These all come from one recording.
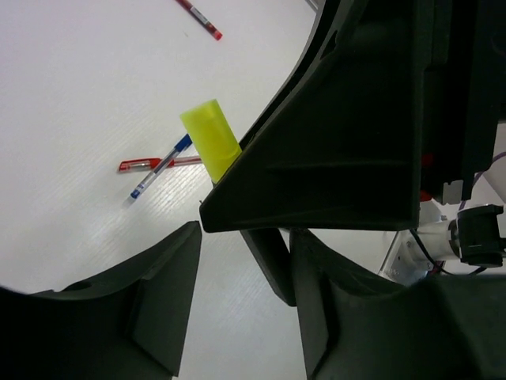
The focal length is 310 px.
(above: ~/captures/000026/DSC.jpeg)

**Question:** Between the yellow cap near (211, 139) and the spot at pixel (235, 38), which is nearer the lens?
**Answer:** the yellow cap near (211, 139)

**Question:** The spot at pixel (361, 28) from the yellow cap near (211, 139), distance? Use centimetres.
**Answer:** 6.4 centimeters

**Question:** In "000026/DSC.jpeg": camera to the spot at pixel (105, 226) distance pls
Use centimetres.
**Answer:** 34.4 centimeters

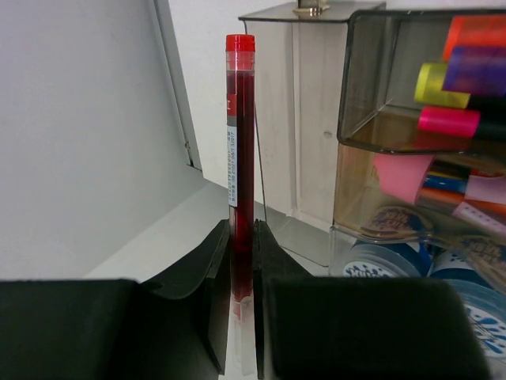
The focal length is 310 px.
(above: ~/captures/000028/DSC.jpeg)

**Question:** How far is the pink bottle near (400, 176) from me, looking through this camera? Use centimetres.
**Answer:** 22.5 centimeters

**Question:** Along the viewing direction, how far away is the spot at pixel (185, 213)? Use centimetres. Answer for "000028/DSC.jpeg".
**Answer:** 56.2 centimeters

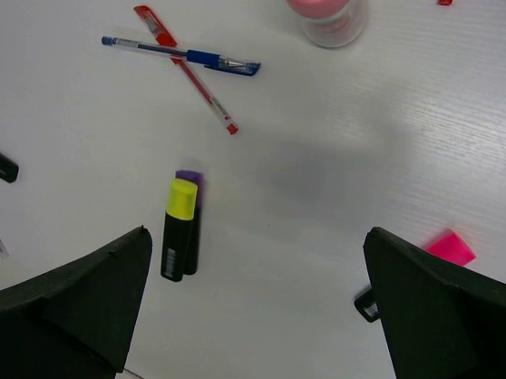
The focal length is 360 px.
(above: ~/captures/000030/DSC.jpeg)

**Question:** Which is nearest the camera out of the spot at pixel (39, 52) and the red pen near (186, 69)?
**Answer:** the red pen near (186, 69)

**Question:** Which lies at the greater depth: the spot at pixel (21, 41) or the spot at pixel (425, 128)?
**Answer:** the spot at pixel (21, 41)

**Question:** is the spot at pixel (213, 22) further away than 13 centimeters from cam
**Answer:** yep

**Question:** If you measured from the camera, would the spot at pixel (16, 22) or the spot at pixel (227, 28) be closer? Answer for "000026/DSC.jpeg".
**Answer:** the spot at pixel (16, 22)

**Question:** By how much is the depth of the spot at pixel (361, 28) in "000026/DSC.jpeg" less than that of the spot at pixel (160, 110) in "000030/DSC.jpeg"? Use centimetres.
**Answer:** 25.6 centimeters

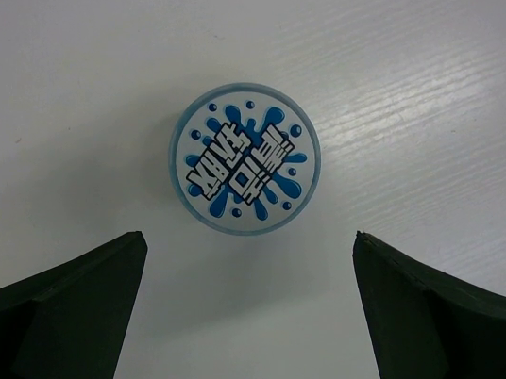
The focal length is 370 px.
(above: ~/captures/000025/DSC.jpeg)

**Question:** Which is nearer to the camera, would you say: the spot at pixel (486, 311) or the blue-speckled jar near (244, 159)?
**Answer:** the spot at pixel (486, 311)

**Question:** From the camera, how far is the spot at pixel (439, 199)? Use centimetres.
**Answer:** 21.9 centimeters

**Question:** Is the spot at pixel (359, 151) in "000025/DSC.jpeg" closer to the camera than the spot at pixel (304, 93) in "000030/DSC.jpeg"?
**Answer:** yep

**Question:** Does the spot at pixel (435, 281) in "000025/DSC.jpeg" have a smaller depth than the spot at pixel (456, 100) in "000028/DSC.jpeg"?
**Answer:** yep

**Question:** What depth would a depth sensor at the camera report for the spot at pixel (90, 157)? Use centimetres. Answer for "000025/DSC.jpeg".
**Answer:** 22.4 centimeters

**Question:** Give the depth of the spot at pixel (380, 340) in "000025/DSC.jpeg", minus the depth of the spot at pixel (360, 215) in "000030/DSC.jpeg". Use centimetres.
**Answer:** -18.7 centimeters

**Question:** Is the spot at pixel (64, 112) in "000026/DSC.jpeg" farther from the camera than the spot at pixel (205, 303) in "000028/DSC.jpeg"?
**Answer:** yep

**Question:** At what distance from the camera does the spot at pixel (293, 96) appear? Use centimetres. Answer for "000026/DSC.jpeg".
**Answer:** 10.6 centimeters

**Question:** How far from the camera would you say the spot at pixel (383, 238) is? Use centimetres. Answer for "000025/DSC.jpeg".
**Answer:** 22.4 centimeters

